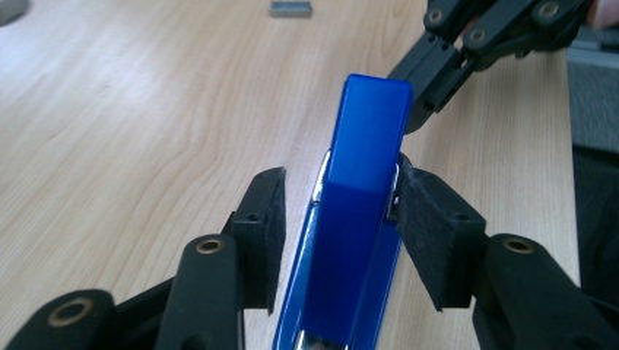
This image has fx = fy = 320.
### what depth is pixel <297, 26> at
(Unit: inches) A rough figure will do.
11

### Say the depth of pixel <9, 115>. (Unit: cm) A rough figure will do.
25

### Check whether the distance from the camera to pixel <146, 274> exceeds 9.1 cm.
Yep

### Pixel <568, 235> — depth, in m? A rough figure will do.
0.18

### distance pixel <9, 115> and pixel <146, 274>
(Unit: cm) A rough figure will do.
19

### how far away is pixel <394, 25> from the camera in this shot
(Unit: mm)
266

